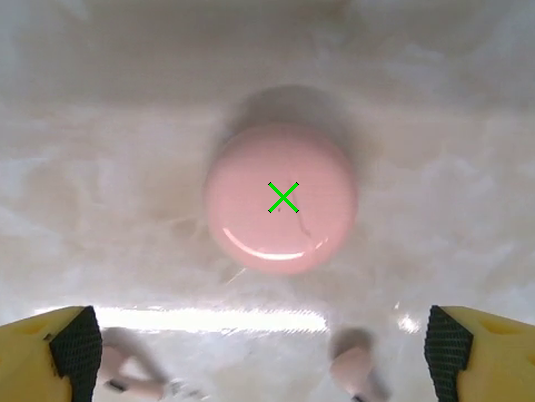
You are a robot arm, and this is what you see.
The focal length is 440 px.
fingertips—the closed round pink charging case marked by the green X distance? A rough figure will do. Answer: 48 millimetres
